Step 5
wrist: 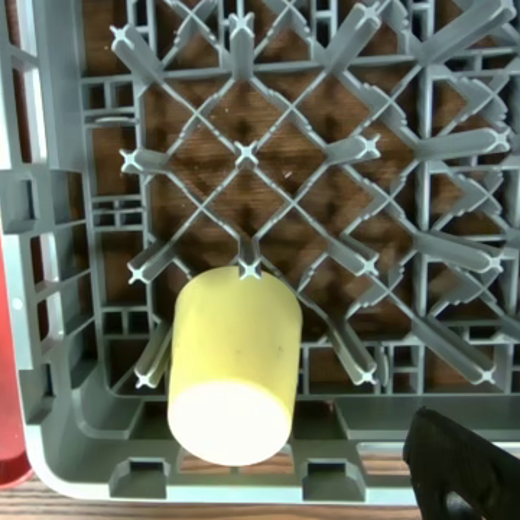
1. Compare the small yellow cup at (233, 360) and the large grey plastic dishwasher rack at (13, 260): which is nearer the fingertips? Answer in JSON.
{"result": "small yellow cup"}
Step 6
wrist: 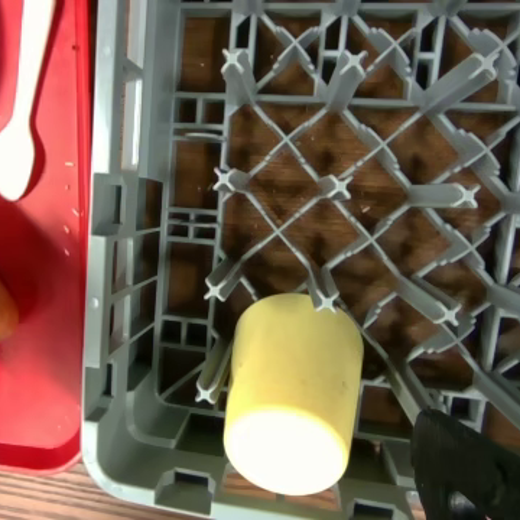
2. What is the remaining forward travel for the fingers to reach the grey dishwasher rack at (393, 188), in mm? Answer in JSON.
{"result_mm": 205}
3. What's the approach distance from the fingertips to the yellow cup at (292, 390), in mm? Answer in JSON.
{"result_mm": 95}
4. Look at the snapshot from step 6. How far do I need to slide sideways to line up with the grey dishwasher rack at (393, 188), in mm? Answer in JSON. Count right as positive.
{"right_mm": 117}
